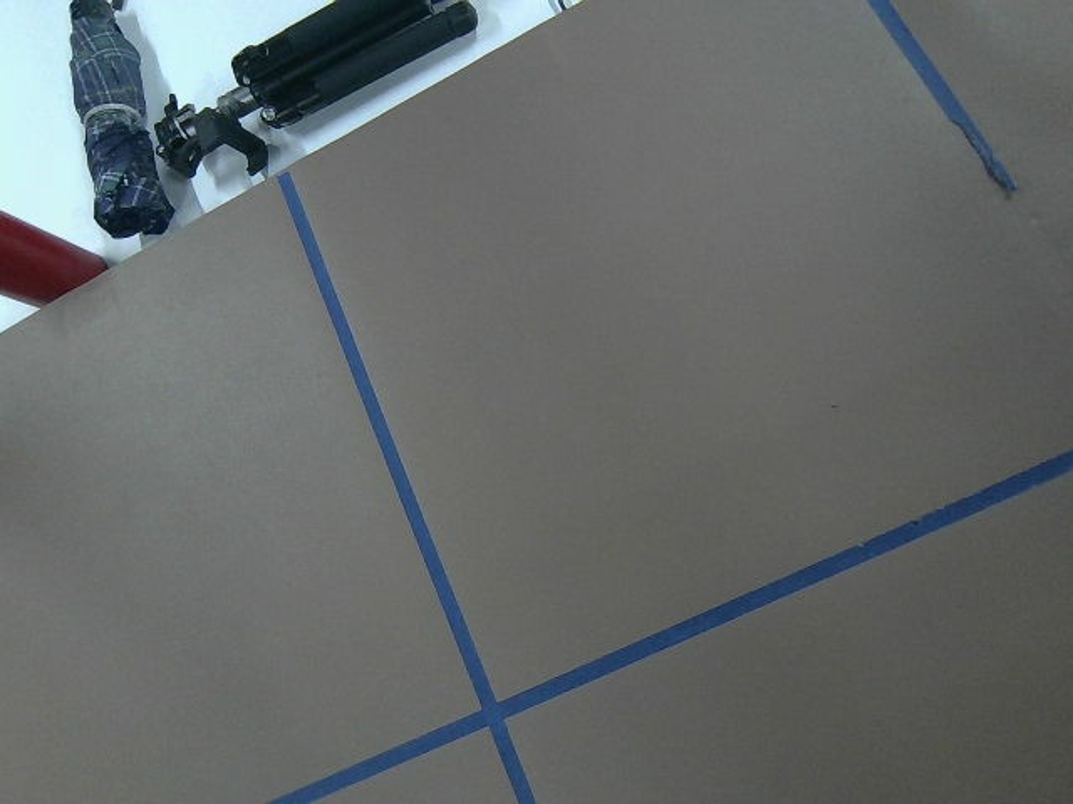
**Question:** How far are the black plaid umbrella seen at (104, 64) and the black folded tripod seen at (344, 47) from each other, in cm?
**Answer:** 21.9 cm

